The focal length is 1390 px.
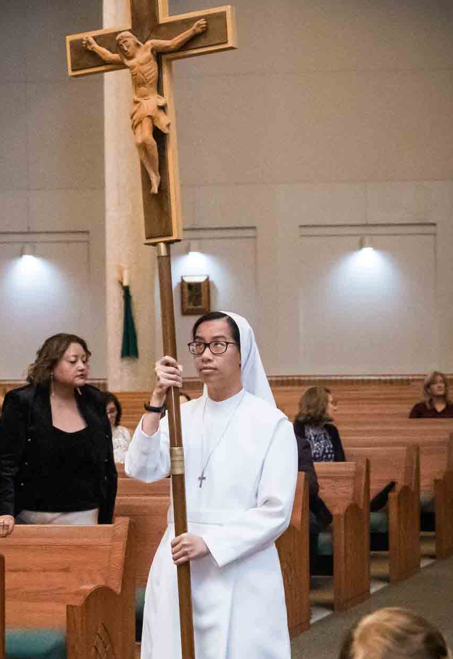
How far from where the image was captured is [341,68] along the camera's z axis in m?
19.4

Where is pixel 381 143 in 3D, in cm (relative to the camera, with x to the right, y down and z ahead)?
(216, -257, 1945)

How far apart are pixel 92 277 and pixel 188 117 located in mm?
2619

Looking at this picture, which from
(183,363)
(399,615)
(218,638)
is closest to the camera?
(399,615)

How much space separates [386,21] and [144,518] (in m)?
14.1

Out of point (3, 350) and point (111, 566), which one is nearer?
point (111, 566)

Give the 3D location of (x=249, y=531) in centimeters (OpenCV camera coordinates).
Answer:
(6, 55, 373)

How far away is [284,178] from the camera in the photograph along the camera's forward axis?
19.4 meters

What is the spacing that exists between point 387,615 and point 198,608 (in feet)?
5.82

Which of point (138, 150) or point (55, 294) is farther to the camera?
point (55, 294)

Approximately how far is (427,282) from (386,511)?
35.2 feet

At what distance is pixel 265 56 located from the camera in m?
19.4

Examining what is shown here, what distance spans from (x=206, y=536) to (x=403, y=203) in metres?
16.1

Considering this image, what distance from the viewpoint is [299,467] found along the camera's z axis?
840 cm

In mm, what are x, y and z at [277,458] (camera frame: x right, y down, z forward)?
(143, 356, 3832)

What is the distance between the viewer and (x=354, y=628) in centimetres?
207

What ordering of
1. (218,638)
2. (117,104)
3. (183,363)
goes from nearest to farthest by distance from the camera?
(218,638), (117,104), (183,363)

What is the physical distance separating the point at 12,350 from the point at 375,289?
205 inches

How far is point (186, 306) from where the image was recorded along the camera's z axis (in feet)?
63.6

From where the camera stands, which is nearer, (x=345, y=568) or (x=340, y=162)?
(x=345, y=568)

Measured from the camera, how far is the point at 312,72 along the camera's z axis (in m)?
19.4

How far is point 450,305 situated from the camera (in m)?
19.5

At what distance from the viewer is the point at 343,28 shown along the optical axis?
1937 cm
